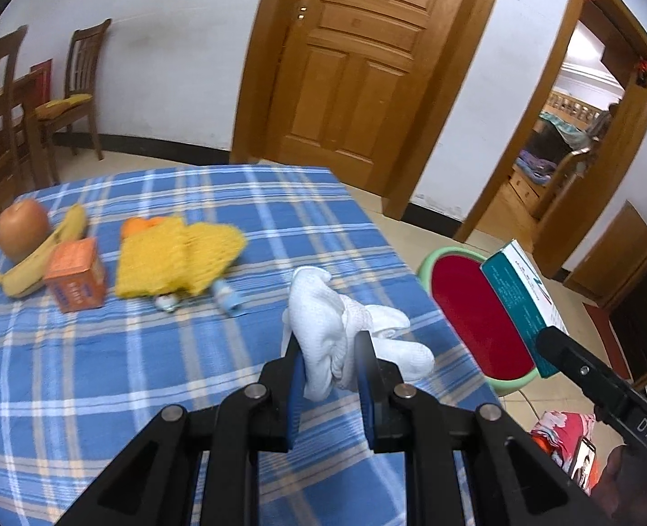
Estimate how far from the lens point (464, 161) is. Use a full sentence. Looking through the camera, point (464, 161) is about 120.0 cm away.
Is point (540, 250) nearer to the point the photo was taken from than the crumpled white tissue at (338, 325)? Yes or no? No
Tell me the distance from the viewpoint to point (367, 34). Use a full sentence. Relative to the camera, point (367, 34) sits at a depth of 103.8 cm.
